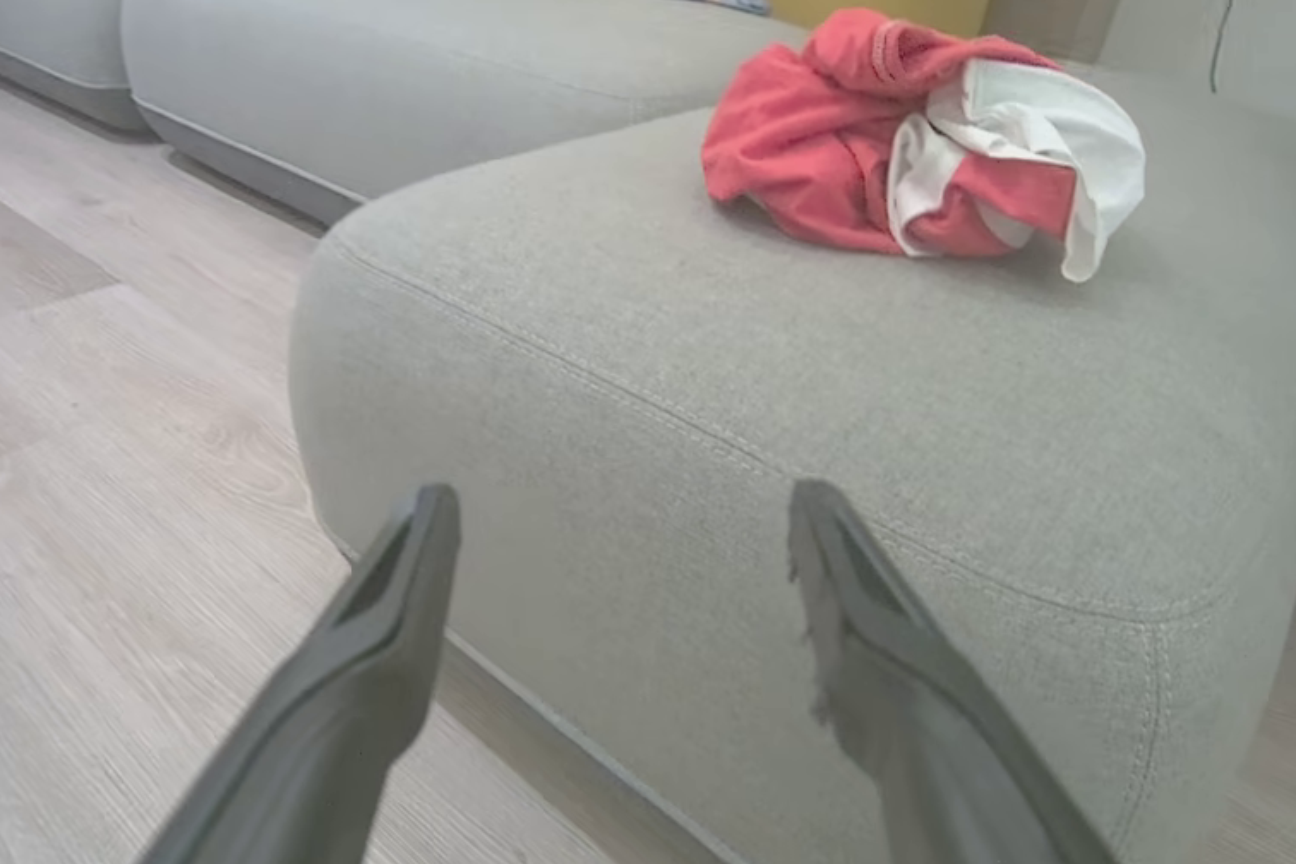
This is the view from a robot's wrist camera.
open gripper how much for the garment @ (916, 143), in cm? 11.1 centimeters
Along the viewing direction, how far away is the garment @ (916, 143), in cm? 44.2 centimeters
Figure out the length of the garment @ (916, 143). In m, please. 0.228 meters
